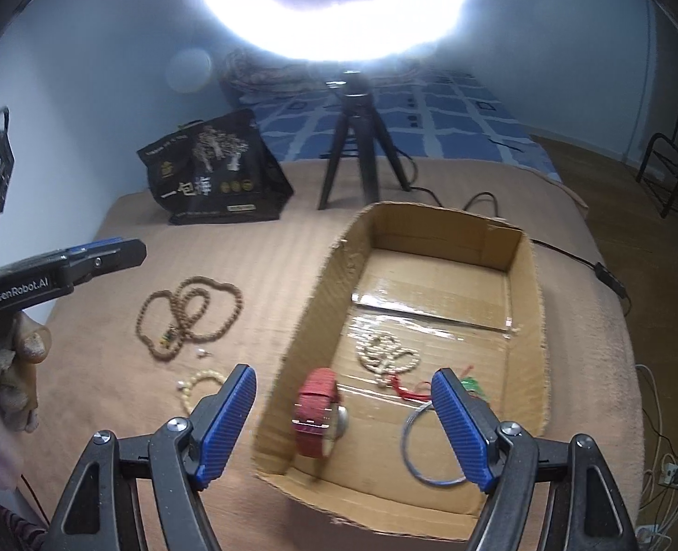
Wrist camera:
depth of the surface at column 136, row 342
Maybe 0.294 m.

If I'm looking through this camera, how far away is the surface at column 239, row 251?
0.364 m from the camera.

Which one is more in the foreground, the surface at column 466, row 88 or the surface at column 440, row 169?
It looks like the surface at column 440, row 169 is nearer.

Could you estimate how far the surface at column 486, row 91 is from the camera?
It's about 0.785 m away.

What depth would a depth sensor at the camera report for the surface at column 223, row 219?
It's roughly 0.408 m from the lens.

